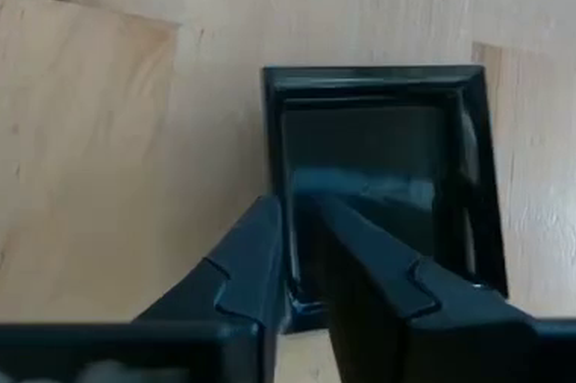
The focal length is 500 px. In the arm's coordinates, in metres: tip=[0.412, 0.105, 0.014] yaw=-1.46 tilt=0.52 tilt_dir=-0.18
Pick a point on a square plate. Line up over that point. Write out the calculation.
Square plate: pixel (385, 164)
Spot straight below the gripper: (287, 218)
Offset right in the picture ≈ 0.024 m
Offset up in the picture ≈ 0.014 m
Picture right, in the arm's axes = (cos(yaw), sin(yaw)) = (cos(-1.46), sin(-1.46)) = (0.111, -0.994)
Picture up, in the arm's axes = (-sin(yaw), cos(yaw)) = (0.994, 0.111)
Move = offset right × picture right + offset up × picture up = 0.024 × (0.111, -0.994) + 0.014 × (0.994, 0.111) = (0.017, -0.022) m
Target = tip + move = (0.412, 0.105) + (0.017, -0.022) = (0.429, 0.083) m
Distance to move = √(0.017² + (-0.022)²) = 0.028 m
Lined up already (within 0.02 m)? 0.028 ≥ 0.02, so no
